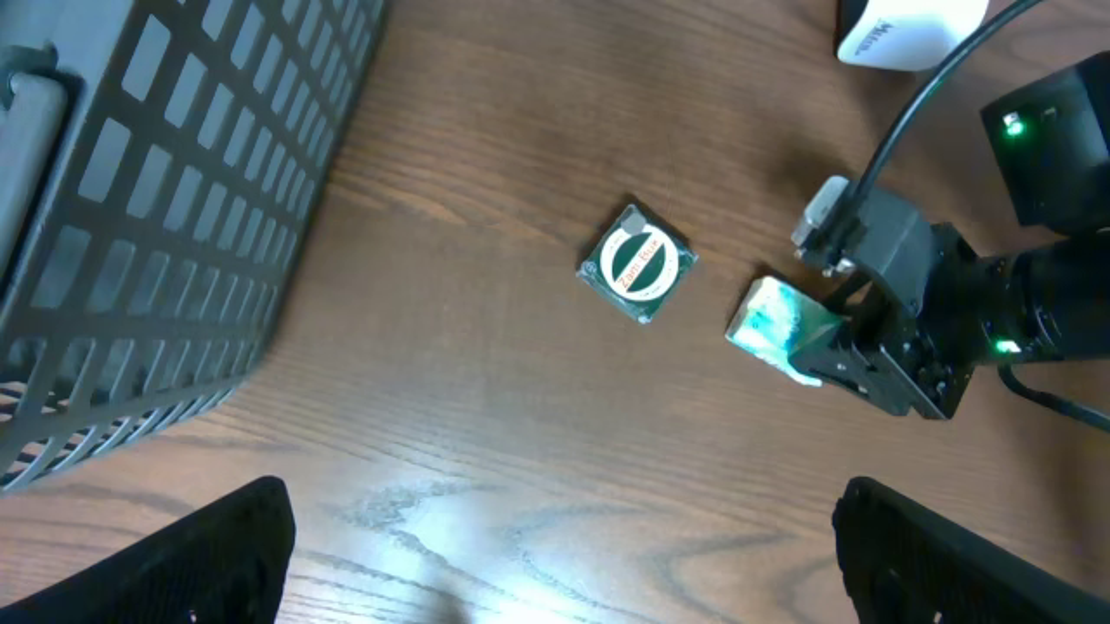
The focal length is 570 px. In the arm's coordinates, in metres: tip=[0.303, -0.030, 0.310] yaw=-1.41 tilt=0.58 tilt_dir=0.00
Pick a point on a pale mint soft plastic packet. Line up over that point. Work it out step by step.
Pale mint soft plastic packet: pixel (781, 319)
Where the gripper would land: (511, 406)
Error right in the picture ≈ 0.191 m
Error up in the picture ≈ 0.064 m
Picture right, in the arm's axes = (cos(yaw), sin(yaw)) = (cos(-1.41), sin(-1.41)) = (0.160, -0.987)
Picture up, in the arm's axes = (-sin(yaw), cos(yaw)) = (0.987, 0.160)
Move = error right × picture right + error up × picture up = 0.191 × (0.160, -0.987) + 0.064 × (0.987, 0.160) = (0.094, -0.178) m
Goal = tip + move = (0.303, -0.030) + (0.094, -0.178) = (0.397, -0.208) m
Length of the move = √(0.094² + (-0.178)²) = 0.201 m
Lined up before moving (within 0.02 m)? 0.201 ≥ 0.02, so no
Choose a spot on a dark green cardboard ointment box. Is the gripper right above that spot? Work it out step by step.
Dark green cardboard ointment box: pixel (633, 269)
Where the gripper would land: (511, 406)
Error right in the picture ≈ 0.084 m
Error up in the picture ≈ 0.099 m
Picture right, in the arm's axes = (cos(yaw), sin(yaw)) = (cos(-1.41), sin(-1.41)) = (0.160, -0.987)
Picture up, in the arm's axes = (-sin(yaw), cos(yaw)) = (0.987, 0.160)
Move = error right × picture right + error up × picture up = 0.084 × (0.160, -0.987) + 0.099 × (0.987, 0.160) = (0.111, -0.067) m
Goal = tip + move = (0.303, -0.030) + (0.111, -0.067) = (0.414, -0.097) m
Length of the move = √(0.111² + (-0.067)²) = 0.130 m
Lined up (within 0.02 m)? 0.130 ≥ 0.02, so no
